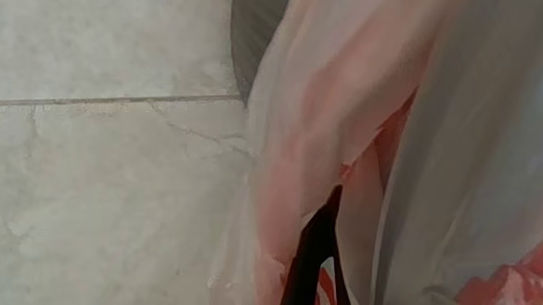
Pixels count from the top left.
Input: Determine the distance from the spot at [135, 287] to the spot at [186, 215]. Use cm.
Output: 5.9 cm.
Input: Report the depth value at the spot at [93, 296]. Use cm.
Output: 39.0 cm.
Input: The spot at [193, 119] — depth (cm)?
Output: 36.8 cm.
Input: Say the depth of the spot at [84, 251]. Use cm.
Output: 37.9 cm.
